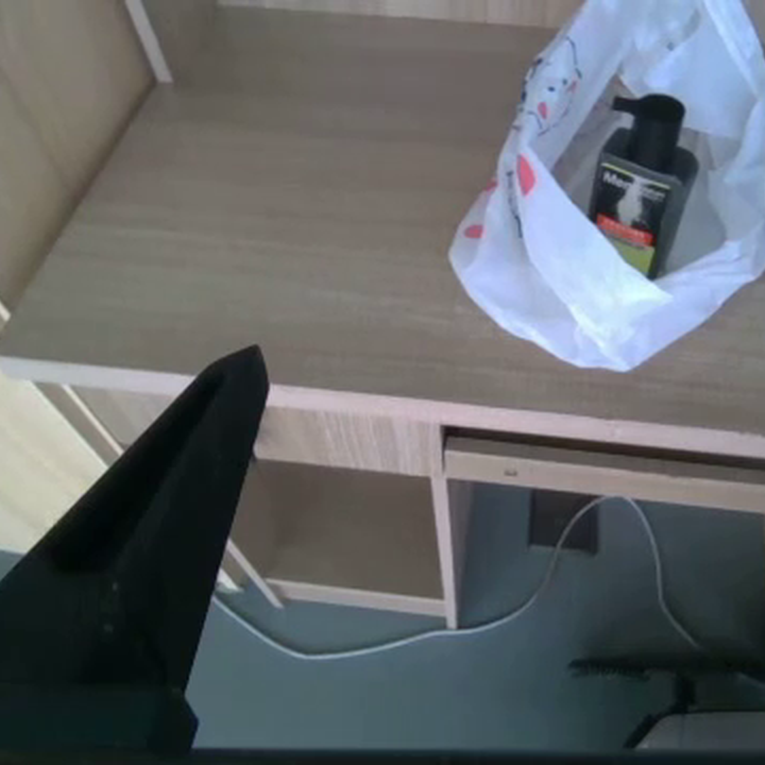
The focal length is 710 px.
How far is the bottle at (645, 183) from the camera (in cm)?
45.5
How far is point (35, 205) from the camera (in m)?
0.539
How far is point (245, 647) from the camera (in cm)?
104.2
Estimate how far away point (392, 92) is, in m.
0.648
